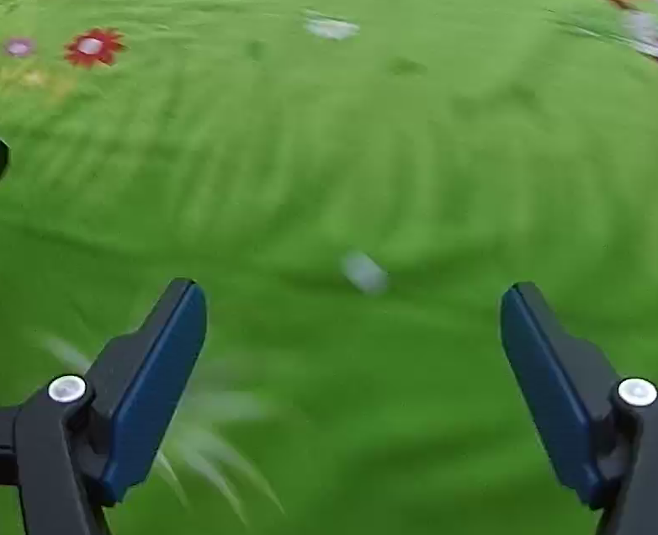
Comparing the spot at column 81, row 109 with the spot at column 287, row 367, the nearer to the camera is the spot at column 287, row 367.
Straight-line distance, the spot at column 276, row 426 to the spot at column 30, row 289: 10.3 cm.
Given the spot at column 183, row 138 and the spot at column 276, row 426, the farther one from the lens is the spot at column 183, row 138.
